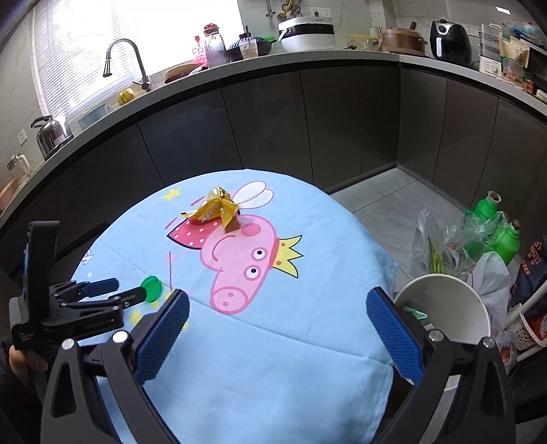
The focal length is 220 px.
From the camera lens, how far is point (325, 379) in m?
0.148

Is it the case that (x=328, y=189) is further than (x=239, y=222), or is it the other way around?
(x=328, y=189)

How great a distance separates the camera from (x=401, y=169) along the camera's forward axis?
1289 millimetres

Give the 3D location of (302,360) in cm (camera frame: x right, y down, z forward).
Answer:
(2.6, 12.3, 16.6)

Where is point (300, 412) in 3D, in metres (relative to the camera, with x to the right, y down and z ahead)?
(0.021, 0.158, 0.129)

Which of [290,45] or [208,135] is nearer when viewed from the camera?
[208,135]

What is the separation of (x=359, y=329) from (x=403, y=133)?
1.377 metres

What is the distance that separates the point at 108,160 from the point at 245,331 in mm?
837

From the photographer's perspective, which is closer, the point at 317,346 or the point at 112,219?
the point at 317,346

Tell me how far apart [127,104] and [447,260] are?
4.462 ft

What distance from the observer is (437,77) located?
0.690m

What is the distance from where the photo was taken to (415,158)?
1134 millimetres

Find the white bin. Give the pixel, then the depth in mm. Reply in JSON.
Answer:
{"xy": [446, 304], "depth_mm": 287}

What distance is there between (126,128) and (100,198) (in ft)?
1.044

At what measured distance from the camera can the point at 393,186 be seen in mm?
1193

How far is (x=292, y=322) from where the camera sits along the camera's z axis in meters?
0.198

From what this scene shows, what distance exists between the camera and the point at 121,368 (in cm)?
4.6

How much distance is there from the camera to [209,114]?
0.734 meters
